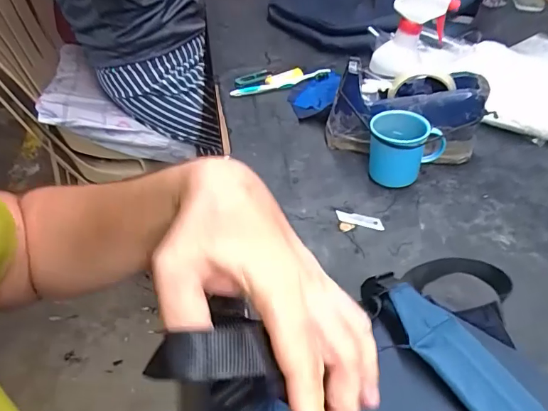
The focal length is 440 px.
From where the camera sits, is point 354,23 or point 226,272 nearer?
point 226,272

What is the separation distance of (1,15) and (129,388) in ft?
3.270

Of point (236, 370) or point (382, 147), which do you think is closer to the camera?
point (236, 370)

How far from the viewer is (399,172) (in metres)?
0.571

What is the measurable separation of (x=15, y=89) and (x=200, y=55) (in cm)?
39.6

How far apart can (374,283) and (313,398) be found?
181 mm

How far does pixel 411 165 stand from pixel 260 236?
372mm

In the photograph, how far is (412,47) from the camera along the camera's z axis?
0.590 metres

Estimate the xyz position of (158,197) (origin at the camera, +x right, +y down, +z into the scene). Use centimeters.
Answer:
(-8.1, -0.5, 31.5)

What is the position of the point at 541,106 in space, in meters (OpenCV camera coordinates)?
(0.423, -0.158, 0.674)

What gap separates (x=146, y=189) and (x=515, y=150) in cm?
56.2

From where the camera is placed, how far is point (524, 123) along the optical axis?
2.150 feet

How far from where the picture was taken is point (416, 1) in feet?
1.910

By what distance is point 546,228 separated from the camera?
0.541 meters

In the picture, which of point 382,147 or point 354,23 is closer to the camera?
point 382,147

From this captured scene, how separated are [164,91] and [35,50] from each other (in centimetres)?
46.0

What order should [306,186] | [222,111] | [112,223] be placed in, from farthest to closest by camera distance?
[222,111], [306,186], [112,223]

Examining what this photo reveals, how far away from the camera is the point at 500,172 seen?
612 mm

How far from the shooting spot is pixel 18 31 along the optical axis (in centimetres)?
110.9

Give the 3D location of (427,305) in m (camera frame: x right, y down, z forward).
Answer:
(0.135, 0.088, 0.376)

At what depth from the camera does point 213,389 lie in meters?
0.303

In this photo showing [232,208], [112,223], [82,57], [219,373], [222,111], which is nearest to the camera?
[219,373]

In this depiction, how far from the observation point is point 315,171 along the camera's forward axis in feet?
2.023
